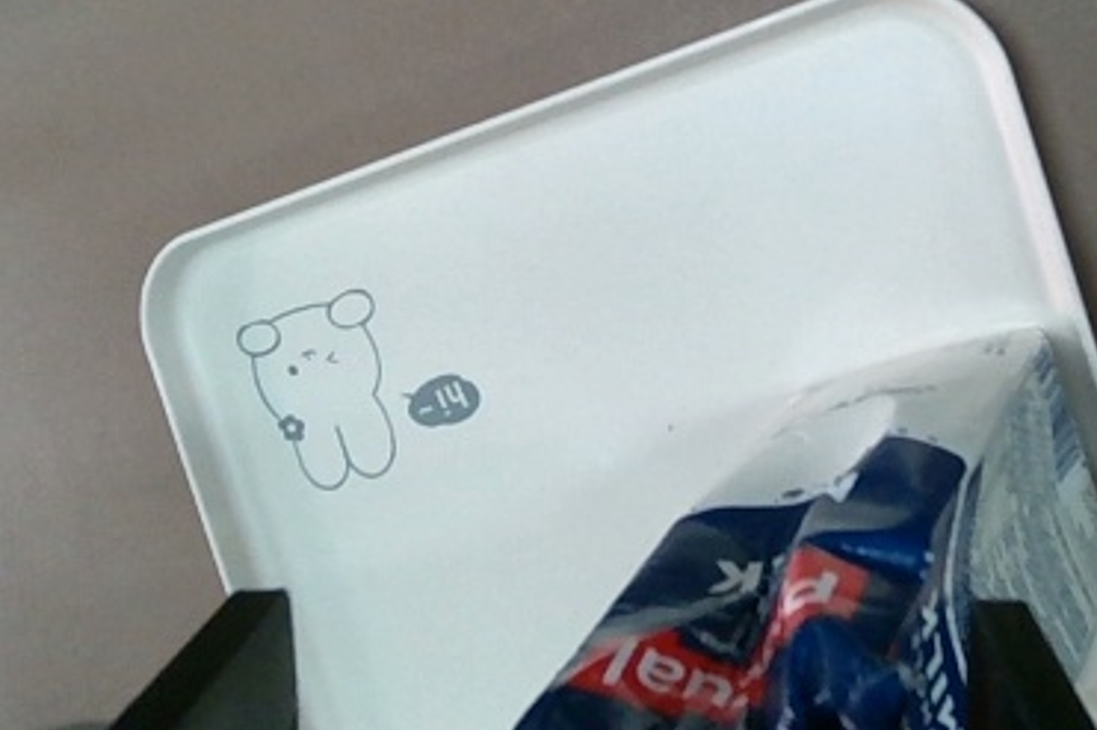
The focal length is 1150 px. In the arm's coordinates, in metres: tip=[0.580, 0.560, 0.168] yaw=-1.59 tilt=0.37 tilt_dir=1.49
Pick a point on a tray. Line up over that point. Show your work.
Tray: pixel (625, 267)
Going straight down, the gripper lands at: (641, 627)
Offset right in the picture ≈ -0.079 m
Offset up in the picture ≈ 0.026 m
Picture right, in the arm's axes = (cos(yaw), sin(yaw)) = (cos(-1.59), sin(-1.59)) = (-0.019, -1.000)
Picture up, in the arm's axes = (-sin(yaw), cos(yaw)) = (1.000, -0.019)
Move = offset right · picture right + offset up · picture up = -0.079 · (-0.019, -1.000) + 0.026 · (1.000, -0.019) = (0.028, 0.079) m
Goal = tip + move = (0.580, 0.560) + (0.028, 0.079) = (0.608, 0.639) m
Length of the move = √(0.028² + 0.079²) = 0.084 m
Lined up before the move (within 0.02 m)? 0.084 ≥ 0.02, so no
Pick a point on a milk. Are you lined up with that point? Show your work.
Milk: pixel (873, 607)
Going straight down, the gripper lands at: (641, 627)
Offset right in the picture ≈ 0.033 m
Offset up in the picture ≈ 0.007 m
Picture right, in the arm's axes = (cos(yaw), sin(yaw)) = (cos(-1.59), sin(-1.59)) = (-0.019, -1.000)
Picture up, in the arm's axes = (-sin(yaw), cos(yaw)) = (1.000, -0.019)
Move = offset right · picture right + offset up · picture up = 0.033 · (-0.019, -1.000) + 0.007 · (1.000, -0.019) = (0.006, -0.033) m
Goal = tip + move = (0.580, 0.560) + (0.006, -0.033) = (0.586, 0.527) m
Length of the move = √(0.006² + (-0.033)²) = 0.034 m
Lined up (within 0.02 m)? 0.034 ≥ 0.02, so no
